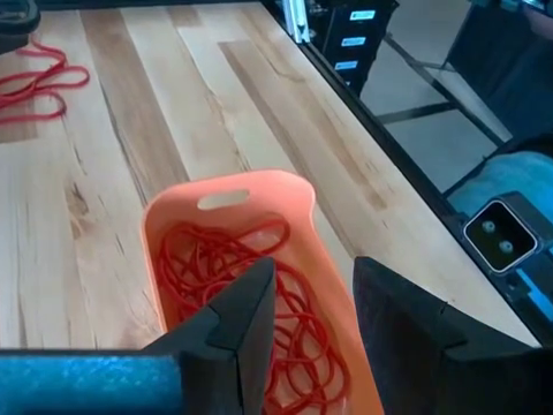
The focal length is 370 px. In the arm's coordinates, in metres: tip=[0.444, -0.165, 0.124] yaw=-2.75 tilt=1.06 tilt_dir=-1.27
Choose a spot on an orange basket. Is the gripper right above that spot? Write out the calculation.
Orange basket: pixel (278, 194)
Going straight down, the gripper lands at: (268, 394)
Gap right in the picture: about -0.002 m
Gap up in the picture: about 0.108 m
Picture right, in the arm's axes = (cos(yaw), sin(yaw)) = (cos(-2.75), sin(-2.75)) = (-0.924, -0.382)
Picture up, in the arm's axes = (-sin(yaw), cos(yaw)) = (0.382, -0.924)
Move = gap right * picture right + gap up * picture up = -0.002 * (-0.924, -0.382) + 0.108 * (0.382, -0.924) = (0.043, -0.099) m
Goal = tip + move = (0.444, -0.165) + (0.043, -0.099) = (0.487, -0.264) m
Distance to move = sqrt(0.043^2 + (-0.099)^2) = 0.108 m
Lined up (within 0.02 m)? 0.108 >= 0.02, so no
